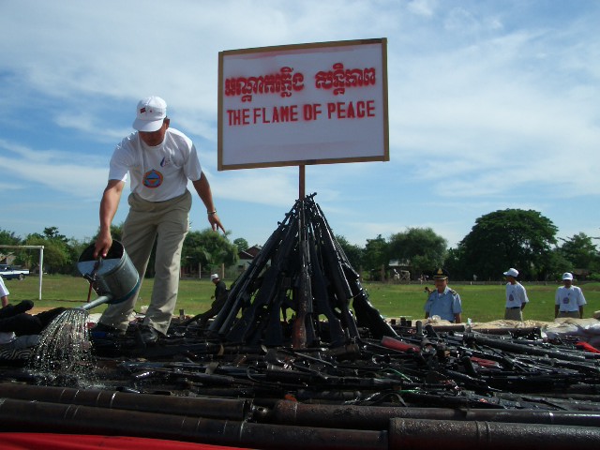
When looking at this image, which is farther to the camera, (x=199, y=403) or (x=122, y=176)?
(x=122, y=176)

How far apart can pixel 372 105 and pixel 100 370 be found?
3.22 m

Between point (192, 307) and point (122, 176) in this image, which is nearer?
point (122, 176)

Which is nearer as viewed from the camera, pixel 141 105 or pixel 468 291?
pixel 141 105

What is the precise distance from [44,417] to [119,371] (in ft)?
2.80

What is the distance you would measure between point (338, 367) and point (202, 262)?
71.1 meters

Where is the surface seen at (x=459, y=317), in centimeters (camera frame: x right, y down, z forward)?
(235, 136, 900)

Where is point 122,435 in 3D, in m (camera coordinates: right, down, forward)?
(-0.87, 1.03, 3.01)

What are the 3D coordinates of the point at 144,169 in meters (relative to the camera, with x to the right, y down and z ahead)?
(-1.32, -0.48, 5.22)

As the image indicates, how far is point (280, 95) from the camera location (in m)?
5.66

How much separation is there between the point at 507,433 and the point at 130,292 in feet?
9.97

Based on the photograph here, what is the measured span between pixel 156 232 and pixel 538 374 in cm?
335

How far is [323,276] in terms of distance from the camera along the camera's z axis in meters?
4.94

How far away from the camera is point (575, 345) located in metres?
5.63

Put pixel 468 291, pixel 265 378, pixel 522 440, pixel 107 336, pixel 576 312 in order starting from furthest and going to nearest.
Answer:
pixel 468 291, pixel 576 312, pixel 107 336, pixel 265 378, pixel 522 440

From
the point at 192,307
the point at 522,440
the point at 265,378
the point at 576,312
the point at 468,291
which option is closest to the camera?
the point at 522,440

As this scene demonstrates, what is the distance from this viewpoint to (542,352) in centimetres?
466

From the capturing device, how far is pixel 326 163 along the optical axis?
5621 millimetres

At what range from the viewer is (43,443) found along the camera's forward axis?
2969 millimetres

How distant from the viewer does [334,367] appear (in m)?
3.75

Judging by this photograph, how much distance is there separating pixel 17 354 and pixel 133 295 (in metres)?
1.07

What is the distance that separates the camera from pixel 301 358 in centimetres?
396

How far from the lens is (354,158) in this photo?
5570 millimetres
